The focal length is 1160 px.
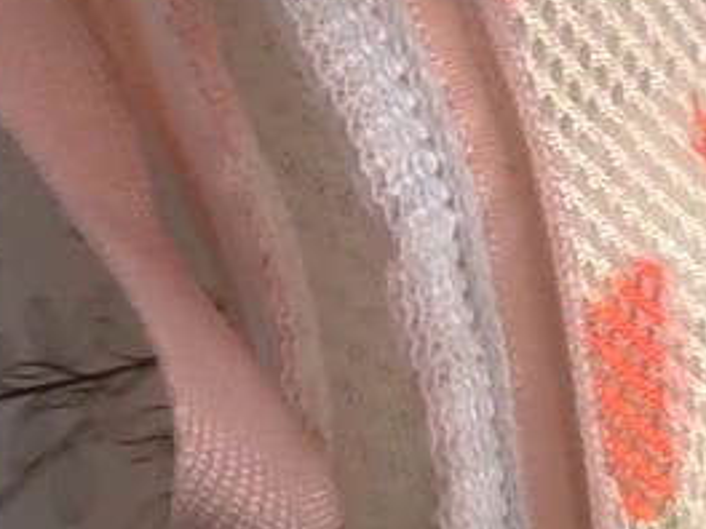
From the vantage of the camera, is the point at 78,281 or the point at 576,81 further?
the point at 576,81

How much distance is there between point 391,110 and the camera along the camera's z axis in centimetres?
10.6

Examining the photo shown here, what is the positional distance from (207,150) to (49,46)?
0.02m

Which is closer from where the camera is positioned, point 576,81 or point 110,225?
point 110,225

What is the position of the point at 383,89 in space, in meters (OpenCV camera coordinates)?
(0.003, -0.016, 0.105)

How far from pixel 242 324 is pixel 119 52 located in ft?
0.09

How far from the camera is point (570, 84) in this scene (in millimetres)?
130

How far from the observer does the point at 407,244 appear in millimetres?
107

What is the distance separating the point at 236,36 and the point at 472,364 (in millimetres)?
39

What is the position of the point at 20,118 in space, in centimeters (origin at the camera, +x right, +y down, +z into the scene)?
(-2.8, -1.2, 9.4)

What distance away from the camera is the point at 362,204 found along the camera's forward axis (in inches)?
4.14

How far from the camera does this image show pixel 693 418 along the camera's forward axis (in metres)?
0.16

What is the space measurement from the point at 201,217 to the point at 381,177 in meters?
0.02

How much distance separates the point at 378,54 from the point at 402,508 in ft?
0.14

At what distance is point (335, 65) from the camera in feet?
0.34

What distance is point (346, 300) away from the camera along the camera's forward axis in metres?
0.11

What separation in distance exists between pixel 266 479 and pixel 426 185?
33mm

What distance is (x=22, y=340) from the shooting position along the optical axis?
10.5 centimetres

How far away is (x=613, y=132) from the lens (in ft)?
0.45

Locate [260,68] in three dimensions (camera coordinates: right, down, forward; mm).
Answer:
(-8, -17, 100)
